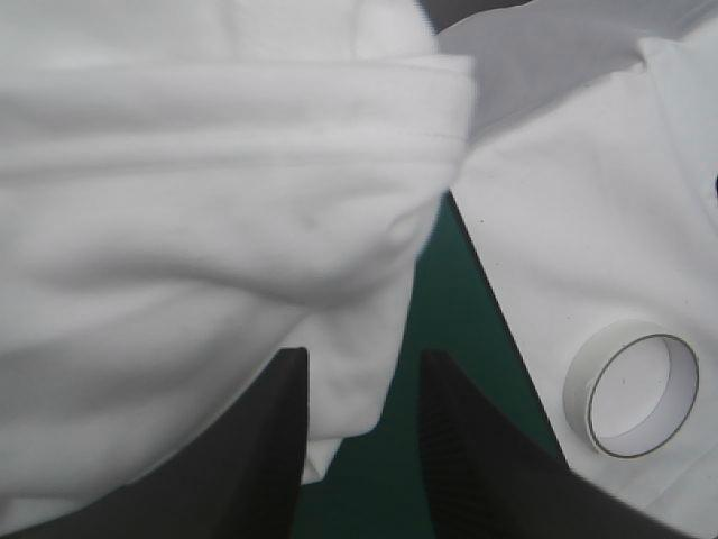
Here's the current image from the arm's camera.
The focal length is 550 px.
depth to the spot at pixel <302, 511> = 21.1cm
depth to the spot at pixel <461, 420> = 8.8cm
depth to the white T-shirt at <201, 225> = 17.0cm
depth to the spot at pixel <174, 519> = 6.1cm
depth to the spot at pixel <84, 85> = 15.8cm
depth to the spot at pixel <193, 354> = 17.3cm
